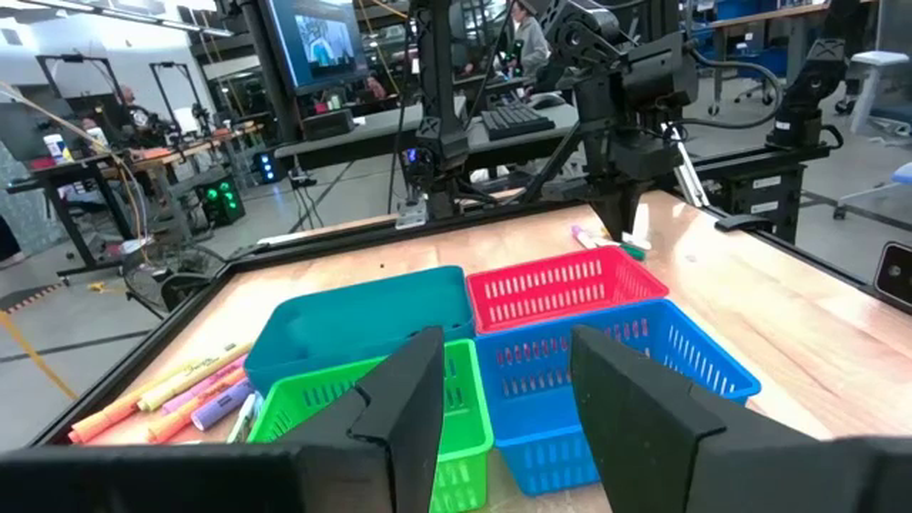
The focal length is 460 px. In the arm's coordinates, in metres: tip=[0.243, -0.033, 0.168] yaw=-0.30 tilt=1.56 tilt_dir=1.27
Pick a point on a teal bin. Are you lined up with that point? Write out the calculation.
Teal bin: at (339, 327)
Spot straight below the gripper: below the image
Error right in the image ≈ -0.161 m
Error up in the image ≈ 0.313 m
Image right, in the arm's axes = (cos(yaw), sin(yaw)) = (cos(-0.30), sin(-0.30)) = (0.955, -0.296)
Image up, in the arm's axes = (-sin(yaw), cos(yaw)) = (0.296, 0.955)
Move = error right × image right + error up × image up = -0.161 × (0.955, -0.296) + 0.313 × (0.296, 0.955) = (-0.061, 0.347) m
Target = tip + move = (0.243, -0.033) + (-0.061, 0.347) = (0.182, 0.314) m
Distance to move = √((-0.061)² + 0.347²) = 0.352 m
Lined up (within 0.02 m)? 0.352 ≥ 0.02, so no
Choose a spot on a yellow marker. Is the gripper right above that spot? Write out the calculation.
Yellow marker: at (217, 361)
Spot straight below the gripper: below the image
Error right in the image ≈ -0.290 m
Error up in the image ≈ 0.301 m
Image right, in the arm's axes = (cos(yaw), sin(yaw)) = (cos(-0.30), sin(-0.30)) = (0.955, -0.296)
Image up, in the arm's axes = (-sin(yaw), cos(yaw)) = (0.296, 0.955)
Move = error right × image right + error up × image up = -0.290 × (0.955, -0.296) + 0.301 × (0.296, 0.955) = (-0.188, 0.373) m
Target = tip + move = (0.243, -0.033) + (-0.188, 0.373) = (0.055, 0.340) m
Distance to move = √((-0.188)² + 0.373²) = 0.418 m
Lined up (within 0.02 m)? 0.418 ≥ 0.02, so no
